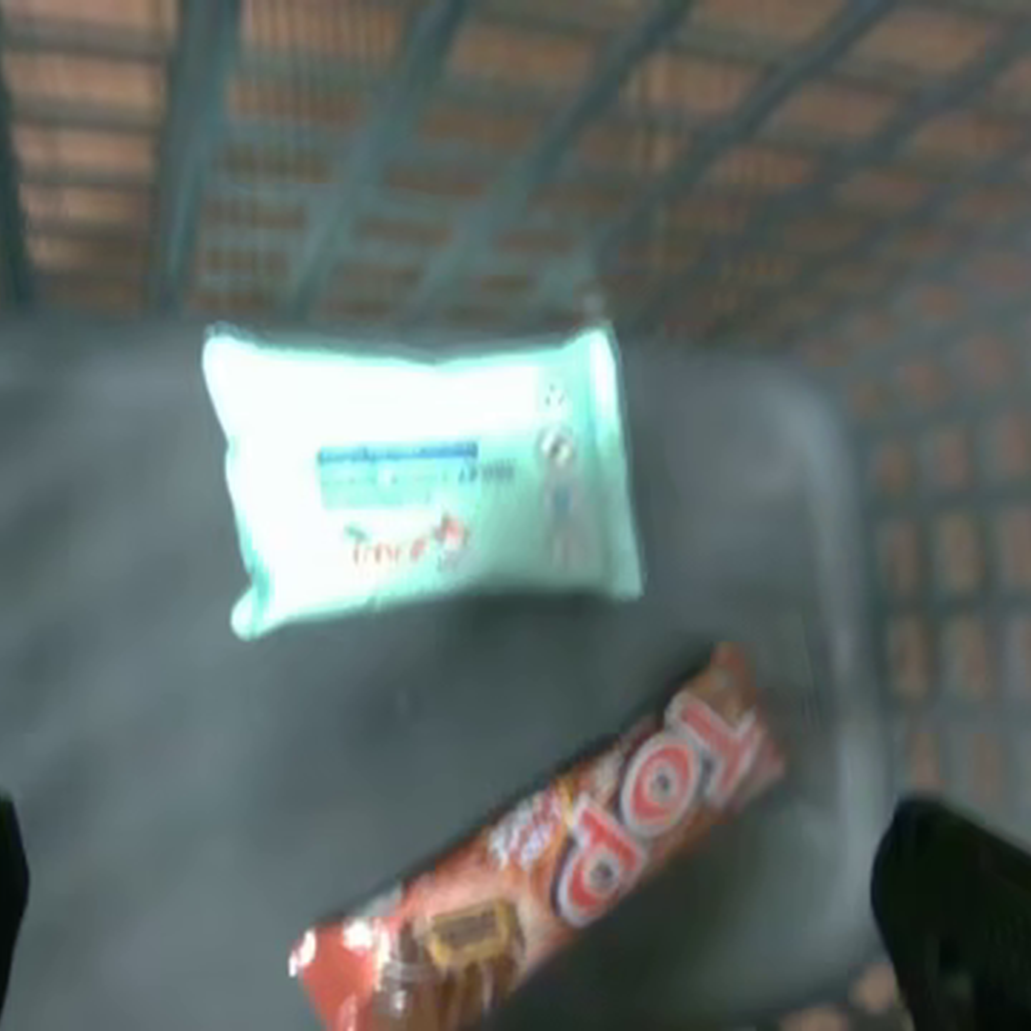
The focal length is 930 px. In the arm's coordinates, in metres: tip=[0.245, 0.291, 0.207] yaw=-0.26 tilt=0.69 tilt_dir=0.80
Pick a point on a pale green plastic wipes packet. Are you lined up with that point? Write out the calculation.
Pale green plastic wipes packet: pixel (425, 473)
Where the gripper would land if it went straight down: (190, 711)
Offset right in the picture ≈ 0.059 m
Offset up in the picture ≈ 0.069 m
Picture right, in the arm's axes = (cos(yaw), sin(yaw)) = (cos(-0.26), sin(-0.26)) = (0.966, -0.257)
Picture up, in the arm's axes = (-sin(yaw), cos(yaw)) = (0.257, 0.966)
Move = offset right × picture right + offset up × picture up = 0.059 × (0.966, -0.257) + 0.069 × (0.257, 0.966) = (0.075, 0.051) m
Target = tip + move = (0.245, 0.291) + (0.075, 0.051) = (0.320, 0.342) m
Distance to move = √(0.075² + 0.051²) = 0.091 m
Lined up (within 0.02 m)? 0.091 ≥ 0.02, so no
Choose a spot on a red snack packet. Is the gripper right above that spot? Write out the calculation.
Red snack packet: pixel (413, 963)
Where the gripper would land if it went straight down: (190, 711)
Offset right in the picture ≈ 0.064 m
Offset up in the picture ≈ -0.072 m
Picture right, in the arm's axes = (cos(yaw), sin(yaw)) = (cos(-0.26), sin(-0.26)) = (0.966, -0.257)
Picture up, in the arm's axes = (-sin(yaw), cos(yaw)) = (0.257, 0.966)
Move = offset right × picture right + offset up × picture up = 0.064 × (0.966, -0.257) + (-0.072) × (0.257, 0.966) = (0.043, -0.086) m
Target = tip + move = (0.245, 0.291) + (0.043, -0.086) = (0.288, 0.205) m
Distance to move = √(0.043² + (-0.086)²) = 0.096 m
Lined up (within 0.02 m)? 0.096 ≥ 0.02, so no
